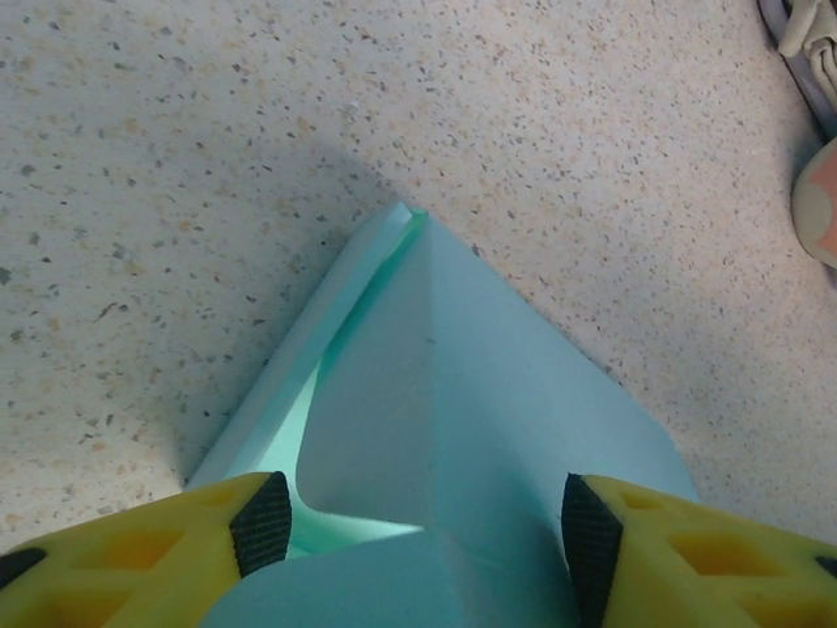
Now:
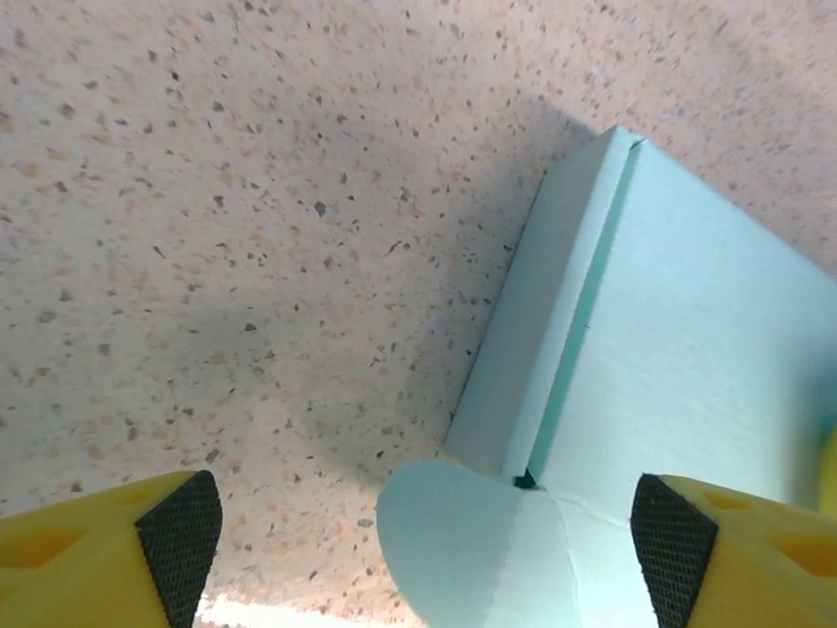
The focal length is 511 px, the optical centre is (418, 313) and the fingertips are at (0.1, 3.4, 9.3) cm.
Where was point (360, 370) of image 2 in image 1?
[66, 450]
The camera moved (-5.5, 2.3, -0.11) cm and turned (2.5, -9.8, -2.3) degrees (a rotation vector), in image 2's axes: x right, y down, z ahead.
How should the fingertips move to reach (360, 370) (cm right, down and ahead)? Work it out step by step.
Match in image 1: (66, 450)
Lens distortion: small
Corrected for the turn = (66, 450) rotated by (-2.5, 9.8, 2.3) degrees = (174, 449)
Shift in x = 174 − 360 = -186 px
Pixels from centre = 174 − 418 = -244 px
Depth = (focal length × move right − pixels from centre × move ahead) / shift = (511 × (-5.5) − (-244) × (-0.11)) / (-186) = (-2810.5 − 26.84) / (-186) = -2837.34 / (-186) = 15.3 cm
Right of the camera = (x − centre x) × depth / focal length = (360 − 418) × 15.3 / 511 = -1.7 cm
Down from the camera = (y − centre y) × depth / focal length = (370 − 313) × 15.3 / 511 = 1.7 cm
From the fingertips = (right, down, depth) − fingertips = (-1.7, 1.7, 15.3) − (0.1, 3.4, 9.3) = (-1.8, -1.7, 6.0) cm
Would the fingertips close on that exact spot? no
